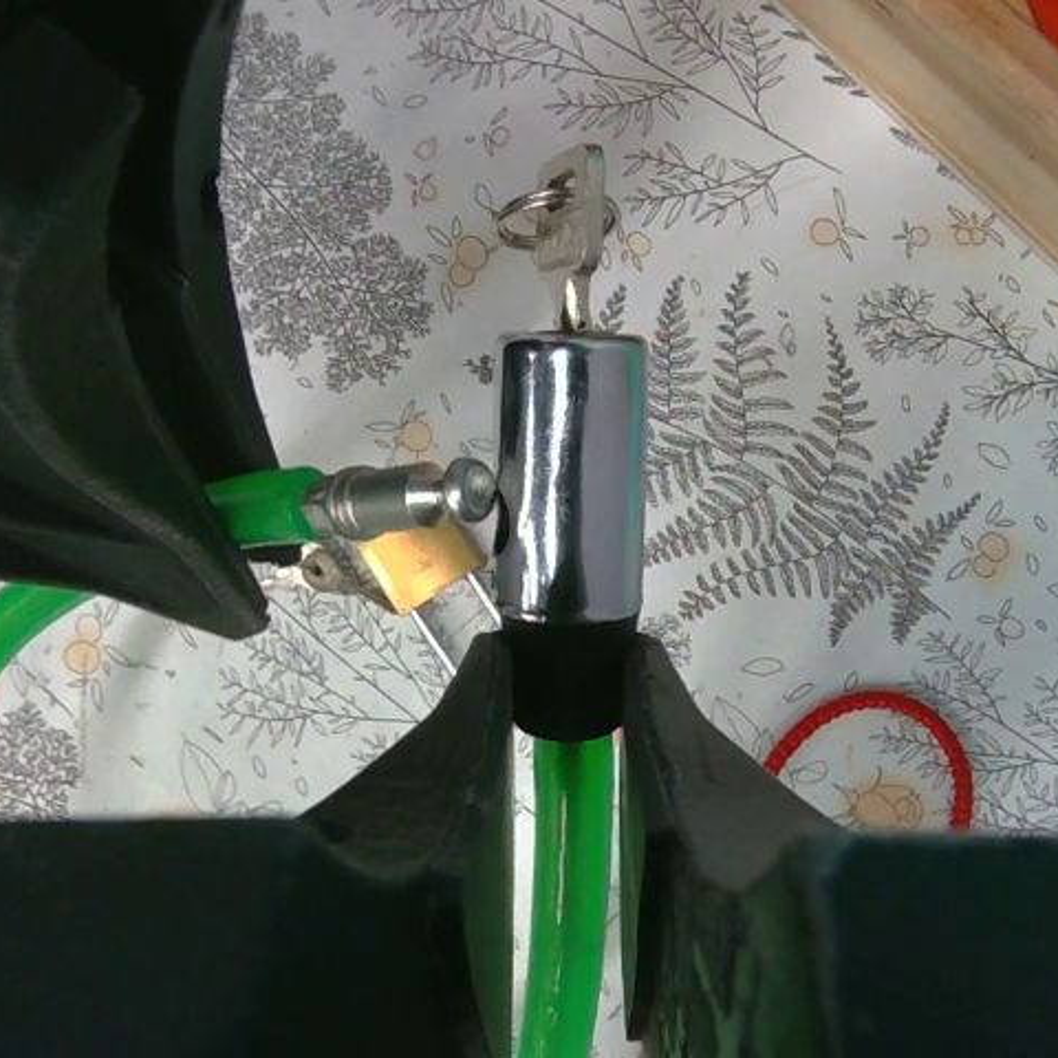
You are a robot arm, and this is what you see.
### Can I get the width of the chrome cylinder located at 571,406? Tell me briefly.
2.0 centimeters

### How long do you think the chrome cylinder located at 571,406 is? Tell me briefly.
About 3.9 centimeters, I think.

### What depth would a depth sensor at the camera report for the chrome cylinder located at 571,406? Tell me briefly.
Its depth is about 12.7 centimeters.

